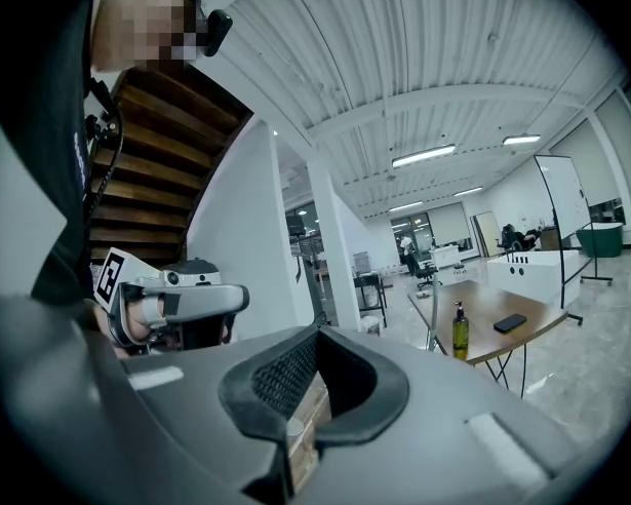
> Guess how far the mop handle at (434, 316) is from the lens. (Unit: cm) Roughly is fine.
The camera is 54 centimeters from the mop handle at (434, 316).
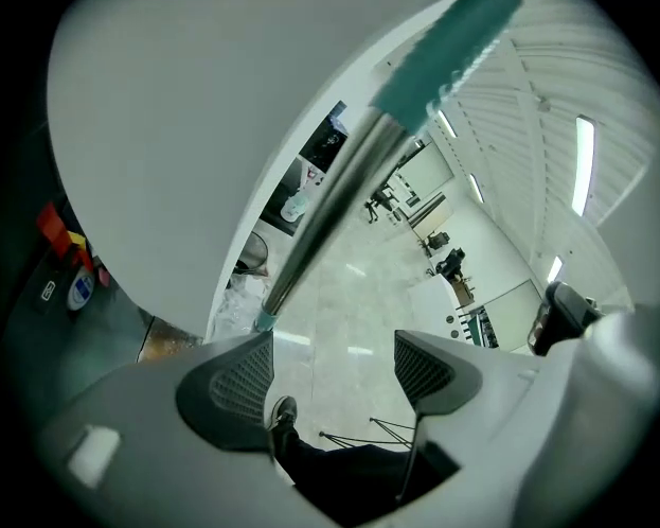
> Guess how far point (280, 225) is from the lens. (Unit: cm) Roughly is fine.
The camera is 79 centimeters from point (280, 225).
